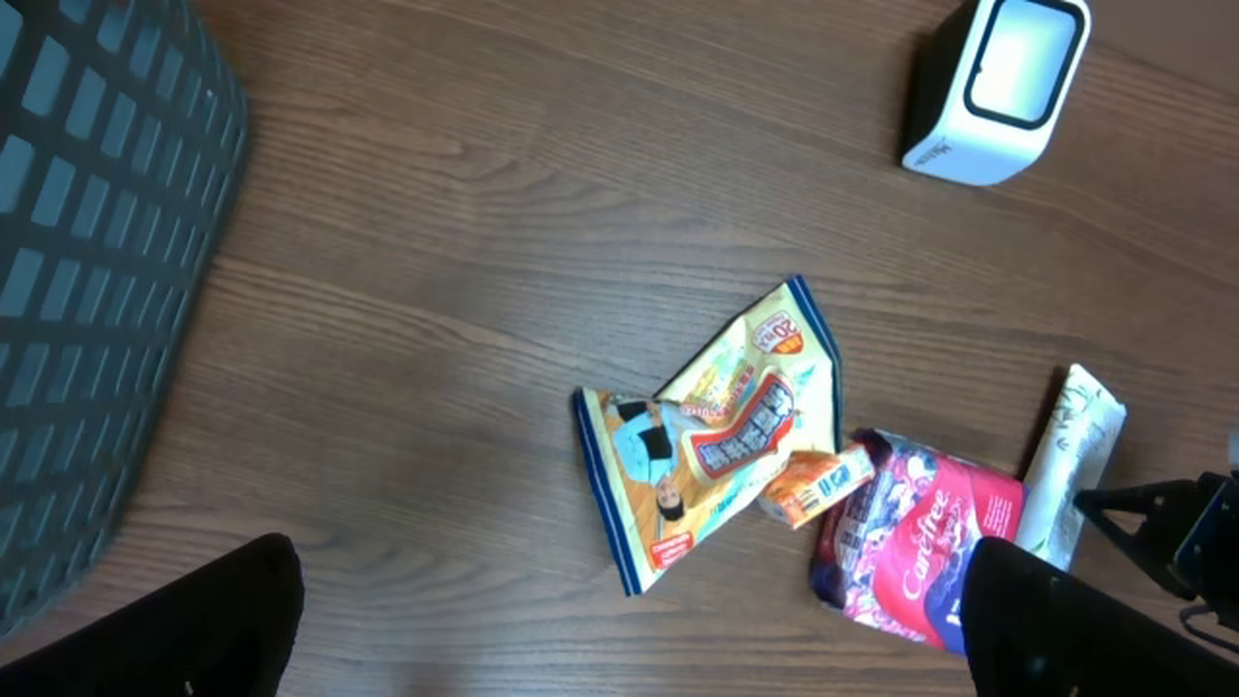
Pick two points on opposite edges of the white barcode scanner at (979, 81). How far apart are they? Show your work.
Actual size ≈ 10.5 cm
Opposite edges: (919, 66), (1061, 102)
Size in pixels = √((1061 − 919)² + (102 − 66)²) = 146 px
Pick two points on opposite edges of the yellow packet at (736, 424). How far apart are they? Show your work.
Actual size ≈ 19.8 cm
Opposite edges: (597, 499), (842, 369)
Size in pixels = √((842 − 597)² + (499 − 369)²) = 277 px
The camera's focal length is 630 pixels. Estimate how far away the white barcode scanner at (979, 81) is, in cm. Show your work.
Depth = focal length × actual size / size in pixels = 630 × 10.5 / 146 = 45.3 cm
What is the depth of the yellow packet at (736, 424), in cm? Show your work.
Depth = focal length × actual size / size in pixels = 630 × 19.8 / 277 = 45.0 cm
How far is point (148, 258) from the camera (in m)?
0.322
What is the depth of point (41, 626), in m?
0.394
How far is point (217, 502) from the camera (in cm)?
41.3
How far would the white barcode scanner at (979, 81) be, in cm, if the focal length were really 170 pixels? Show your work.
Depth = focal length × actual size / size in pixels = 170 × 10.5 / 146 = 12.2 cm
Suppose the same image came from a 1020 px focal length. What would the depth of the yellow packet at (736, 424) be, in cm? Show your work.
Depth = focal length × actual size / size in pixels = 1020 × 19.8 / 277 = 72.9 cm
